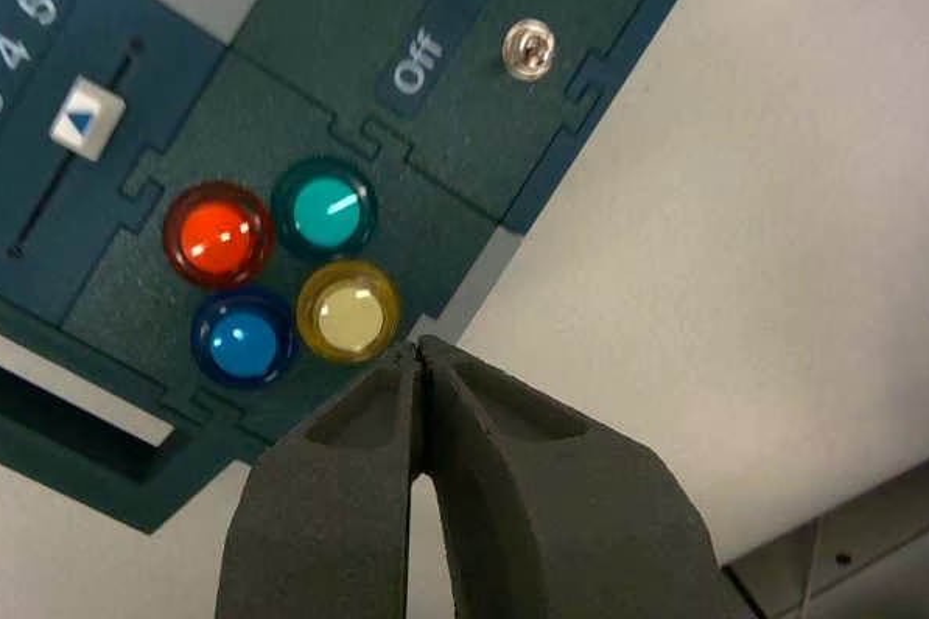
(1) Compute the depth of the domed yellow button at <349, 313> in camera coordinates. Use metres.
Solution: roughly 0.209m
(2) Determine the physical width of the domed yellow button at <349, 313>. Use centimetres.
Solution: roughly 3.3cm
